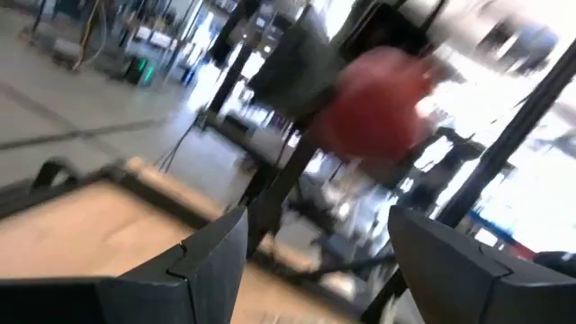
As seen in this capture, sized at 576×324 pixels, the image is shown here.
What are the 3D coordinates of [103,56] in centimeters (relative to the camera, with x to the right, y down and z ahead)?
(-280.6, -162.9, 432.0)

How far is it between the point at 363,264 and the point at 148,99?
456.3 cm

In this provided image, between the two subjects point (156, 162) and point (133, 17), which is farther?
point (133, 17)

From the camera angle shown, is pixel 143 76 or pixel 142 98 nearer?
pixel 142 98

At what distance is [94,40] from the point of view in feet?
13.634

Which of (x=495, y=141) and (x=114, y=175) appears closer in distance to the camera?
(x=495, y=141)

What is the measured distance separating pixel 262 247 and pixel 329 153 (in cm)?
66.9

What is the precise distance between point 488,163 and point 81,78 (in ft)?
14.643

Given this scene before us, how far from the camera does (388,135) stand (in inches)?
4.28

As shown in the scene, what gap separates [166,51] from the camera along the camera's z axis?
5044 millimetres

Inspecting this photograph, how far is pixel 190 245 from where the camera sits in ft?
0.240

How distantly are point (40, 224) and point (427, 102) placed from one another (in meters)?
0.597

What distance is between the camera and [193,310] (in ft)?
0.204

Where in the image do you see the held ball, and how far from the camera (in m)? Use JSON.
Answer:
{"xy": [378, 99], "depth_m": 0.106}

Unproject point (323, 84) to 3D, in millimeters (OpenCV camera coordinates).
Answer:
(13, -32, 116)

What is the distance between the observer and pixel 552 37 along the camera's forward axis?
6.599 feet

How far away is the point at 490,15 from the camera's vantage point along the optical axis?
335.8 cm

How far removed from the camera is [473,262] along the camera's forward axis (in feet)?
0.211
